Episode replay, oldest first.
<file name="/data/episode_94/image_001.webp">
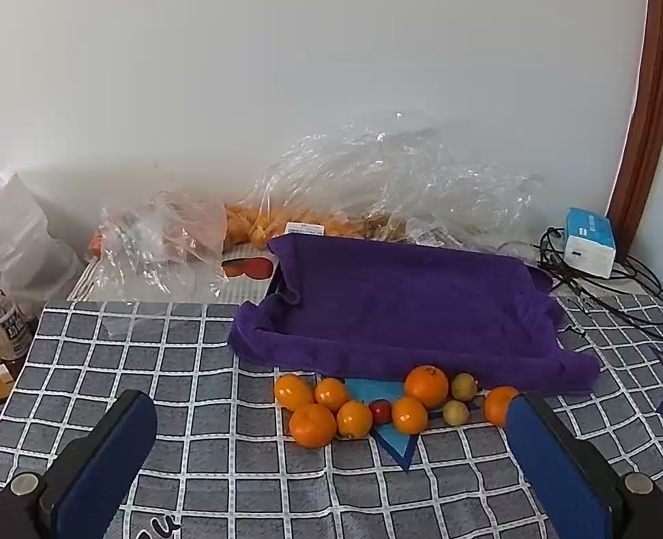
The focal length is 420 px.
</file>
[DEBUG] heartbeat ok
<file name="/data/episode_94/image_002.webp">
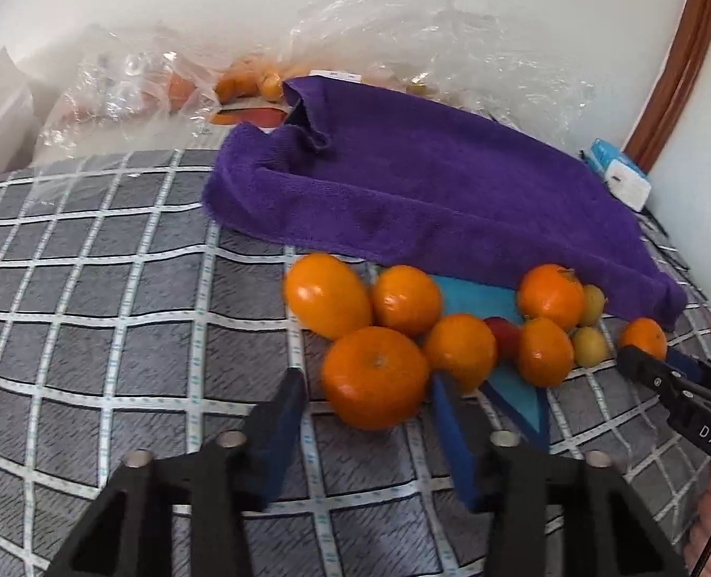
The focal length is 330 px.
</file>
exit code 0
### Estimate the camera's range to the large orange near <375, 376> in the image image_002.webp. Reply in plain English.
The large orange near <375, 376> in the image image_002.webp appears at a camera distance of 105 millimeters.

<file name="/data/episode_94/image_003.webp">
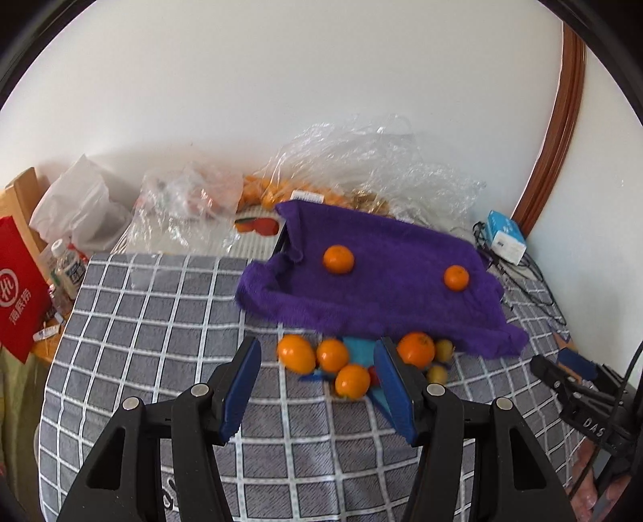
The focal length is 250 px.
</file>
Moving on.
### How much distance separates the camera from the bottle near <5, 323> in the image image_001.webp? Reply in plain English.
From the lens, the bottle near <5, 323> in the image image_001.webp is about 444 millimeters away.

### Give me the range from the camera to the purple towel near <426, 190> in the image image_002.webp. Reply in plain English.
Relative to the camera, the purple towel near <426, 190> in the image image_002.webp sits at a depth of 228 millimeters.

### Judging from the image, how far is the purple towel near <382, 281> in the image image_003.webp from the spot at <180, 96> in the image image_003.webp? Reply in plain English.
In the real scene, the purple towel near <382, 281> in the image image_003.webp and the spot at <180, 96> in the image image_003.webp are separated by 502 millimeters, point to point.

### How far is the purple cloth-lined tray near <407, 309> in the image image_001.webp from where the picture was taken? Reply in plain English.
As far as I can tell, the purple cloth-lined tray near <407, 309> in the image image_001.webp is 500 millimeters from the camera.

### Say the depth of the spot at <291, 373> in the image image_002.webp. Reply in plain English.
The distance between the camera and the spot at <291, 373> in the image image_002.webp comes out to 110 millimeters.

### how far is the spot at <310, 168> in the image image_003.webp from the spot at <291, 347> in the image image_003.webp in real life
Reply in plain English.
A straight line from the spot at <291, 347> in the image image_003.webp to the spot at <310, 168> in the image image_003.webp would be 327 millimeters long.

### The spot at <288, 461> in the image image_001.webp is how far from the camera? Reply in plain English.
The spot at <288, 461> in the image image_001.webp lies at roughly 327 millimeters from the camera.

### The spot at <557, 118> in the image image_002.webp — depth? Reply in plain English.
From the lens, the spot at <557, 118> in the image image_002.webp is about 361 millimeters away.

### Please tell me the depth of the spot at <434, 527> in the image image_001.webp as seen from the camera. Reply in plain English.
The depth of the spot at <434, 527> in the image image_001.webp is 280 millimeters.

